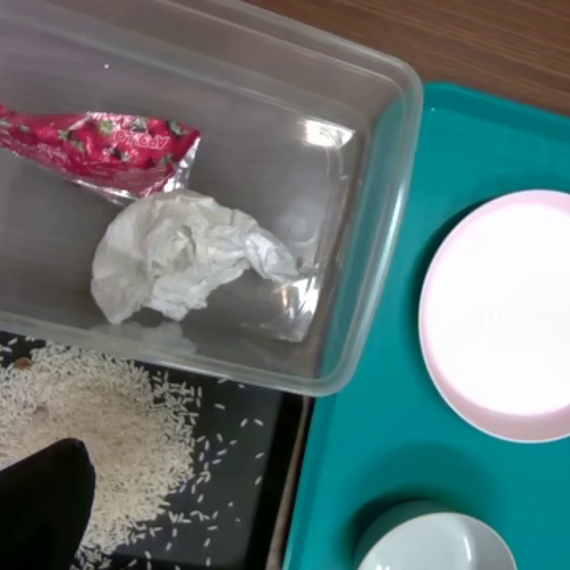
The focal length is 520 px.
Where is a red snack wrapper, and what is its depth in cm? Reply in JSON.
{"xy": [122, 152], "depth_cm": 32.6}
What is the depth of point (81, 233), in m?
0.345
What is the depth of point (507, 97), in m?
0.394
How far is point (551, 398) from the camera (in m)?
0.400
